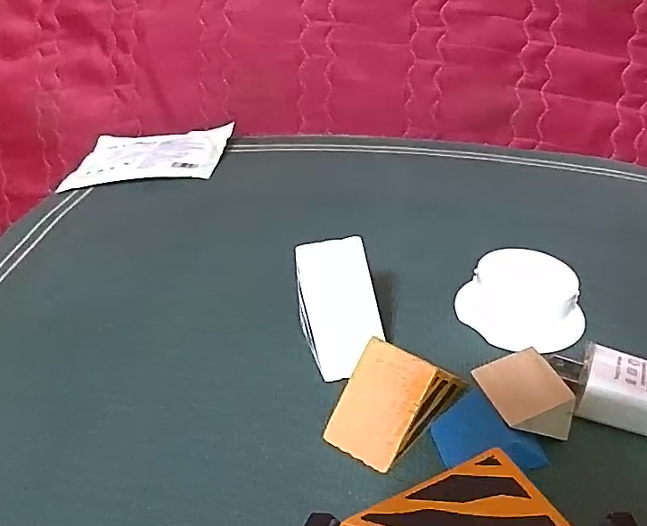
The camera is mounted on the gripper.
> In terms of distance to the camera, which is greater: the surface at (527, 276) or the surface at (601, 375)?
surface at (527, 276)
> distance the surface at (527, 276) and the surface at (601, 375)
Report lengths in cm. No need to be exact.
7
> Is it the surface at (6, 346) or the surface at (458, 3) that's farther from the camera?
surface at (458, 3)
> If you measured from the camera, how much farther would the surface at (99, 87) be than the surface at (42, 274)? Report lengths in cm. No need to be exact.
20
